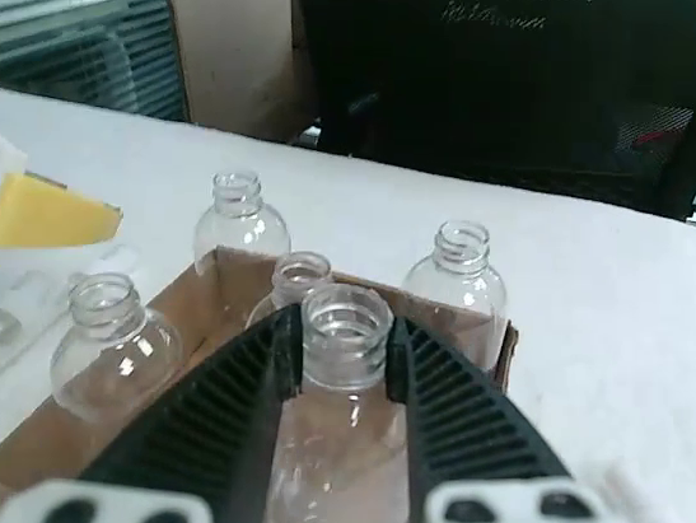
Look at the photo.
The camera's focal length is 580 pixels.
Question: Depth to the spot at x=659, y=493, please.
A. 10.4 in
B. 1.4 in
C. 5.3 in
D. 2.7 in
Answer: A.

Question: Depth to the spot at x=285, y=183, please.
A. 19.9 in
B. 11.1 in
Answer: A.

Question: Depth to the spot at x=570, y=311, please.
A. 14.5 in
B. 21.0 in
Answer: A.

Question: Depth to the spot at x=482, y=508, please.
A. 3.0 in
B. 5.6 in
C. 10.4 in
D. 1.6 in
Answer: A.

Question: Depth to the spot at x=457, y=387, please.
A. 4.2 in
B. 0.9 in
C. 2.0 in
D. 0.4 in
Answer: A.

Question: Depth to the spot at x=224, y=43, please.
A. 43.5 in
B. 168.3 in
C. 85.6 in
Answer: A.

